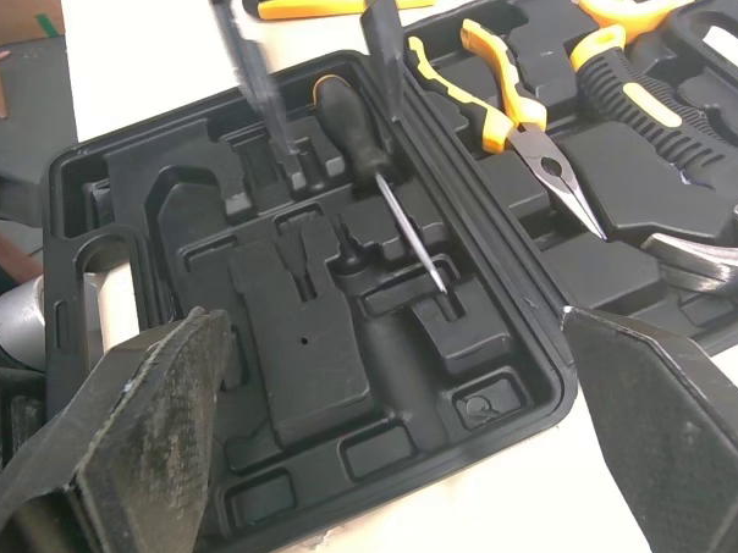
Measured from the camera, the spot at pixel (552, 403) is 16.7 cm away.
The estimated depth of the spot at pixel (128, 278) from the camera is 23.8 cm.
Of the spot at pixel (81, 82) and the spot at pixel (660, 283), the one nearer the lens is the spot at pixel (660, 283).
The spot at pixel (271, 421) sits 18.4 cm from the camera.
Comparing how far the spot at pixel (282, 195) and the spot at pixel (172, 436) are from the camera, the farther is the spot at pixel (282, 195).
